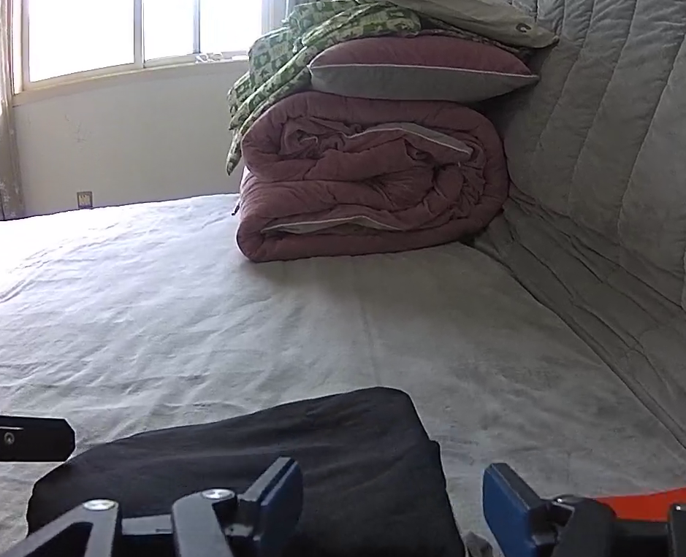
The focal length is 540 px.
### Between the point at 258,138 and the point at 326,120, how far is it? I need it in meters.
0.130 m or so.

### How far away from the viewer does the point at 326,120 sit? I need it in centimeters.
Maybe 98.7 cm.

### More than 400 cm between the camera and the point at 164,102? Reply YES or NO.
NO

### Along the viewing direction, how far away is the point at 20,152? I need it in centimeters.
It's roughly 246.6 cm from the lens.

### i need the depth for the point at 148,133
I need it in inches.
The depth is 99.6 in.

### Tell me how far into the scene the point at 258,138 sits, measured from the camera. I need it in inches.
It's roughly 39.2 in from the lens.

